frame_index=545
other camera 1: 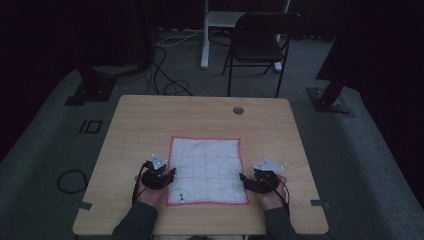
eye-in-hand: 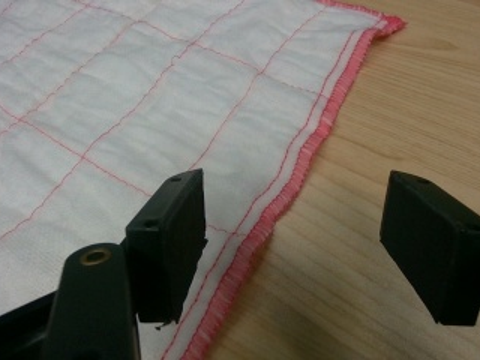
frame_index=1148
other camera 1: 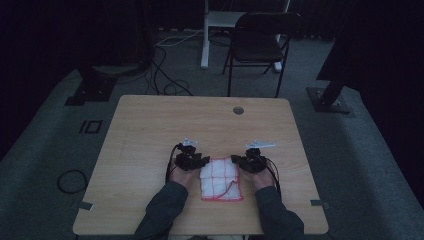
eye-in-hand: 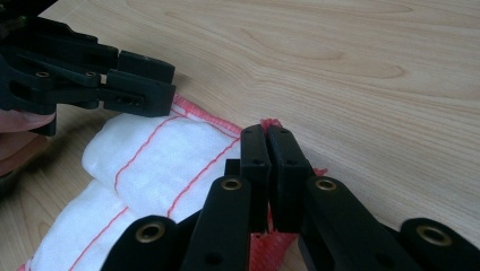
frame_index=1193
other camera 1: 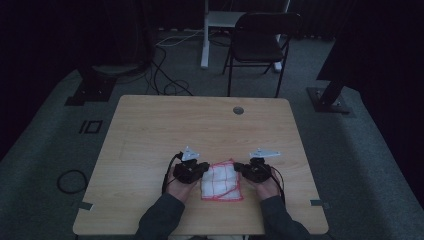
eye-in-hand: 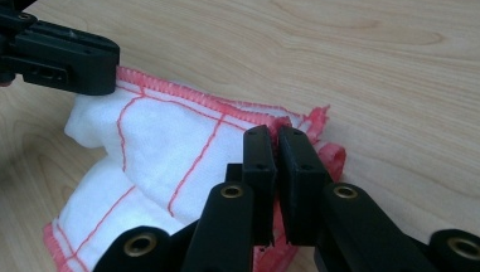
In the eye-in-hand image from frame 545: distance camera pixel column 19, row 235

140 mm

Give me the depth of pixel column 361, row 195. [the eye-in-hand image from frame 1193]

68 mm

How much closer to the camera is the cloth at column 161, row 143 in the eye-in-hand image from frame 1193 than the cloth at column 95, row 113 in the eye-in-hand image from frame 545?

41 mm

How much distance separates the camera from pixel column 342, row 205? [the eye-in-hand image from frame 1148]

62 mm

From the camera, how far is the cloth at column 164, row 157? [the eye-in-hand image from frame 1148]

136 mm

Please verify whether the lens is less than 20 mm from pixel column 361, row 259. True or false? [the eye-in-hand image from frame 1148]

false

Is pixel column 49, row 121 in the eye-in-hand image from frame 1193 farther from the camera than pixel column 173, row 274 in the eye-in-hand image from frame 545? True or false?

true

